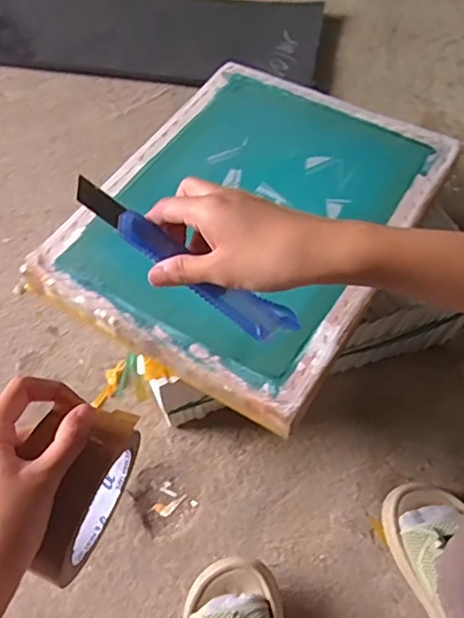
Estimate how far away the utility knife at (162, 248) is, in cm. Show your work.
Edges: (76, 189), (297, 329)
Real size across the line of sight ≈ 16.7 cm
Size in the image = √((297 − 76)² + (329 − 189)²) = 262 px
Focal length ≈ 570 px
Depth = focal length × real size ÷ size in the image = 570 × 16.7 ÷ 262 = 36.3 cm
